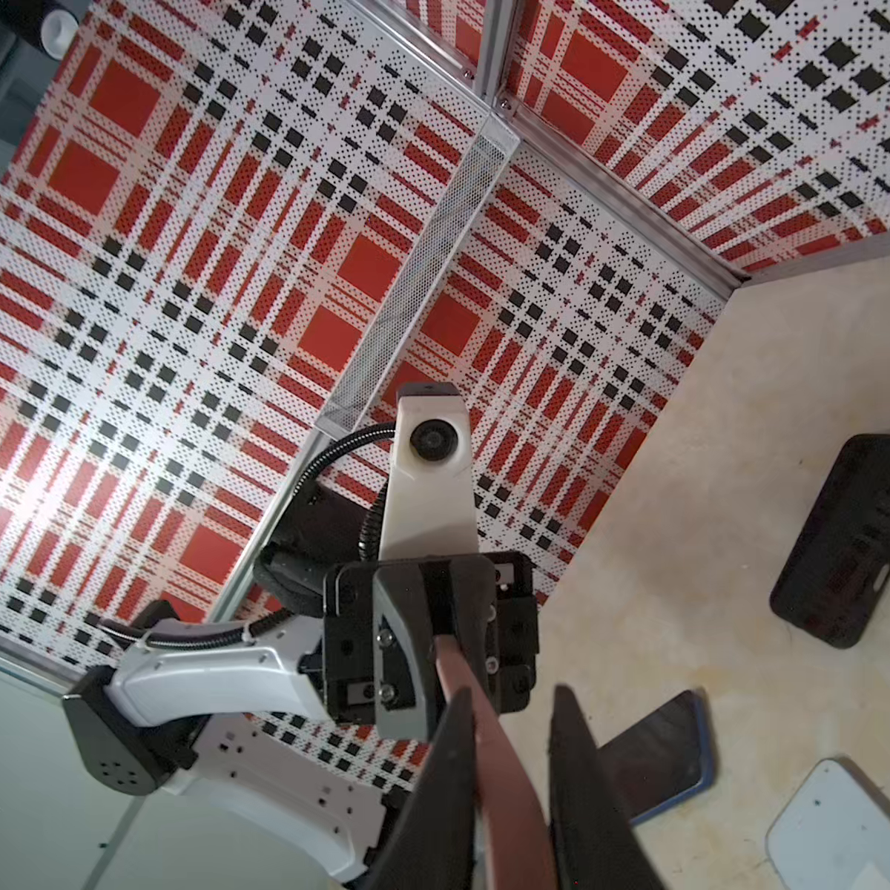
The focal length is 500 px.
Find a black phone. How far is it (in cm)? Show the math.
Location: (655, 758)
Edge pixels: (643, 719), (686, 798)
Size in pixels = √((686 − 643)² + (798 − 719)²) = 90 px
True size ≈ 7.0 cm
Distance = focal length × true size ÷ size in pixels = 500 × 7.0 ÷ 90 = 38.9 cm
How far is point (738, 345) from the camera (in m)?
0.653
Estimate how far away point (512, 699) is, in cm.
23.9
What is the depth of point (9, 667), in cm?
73.4
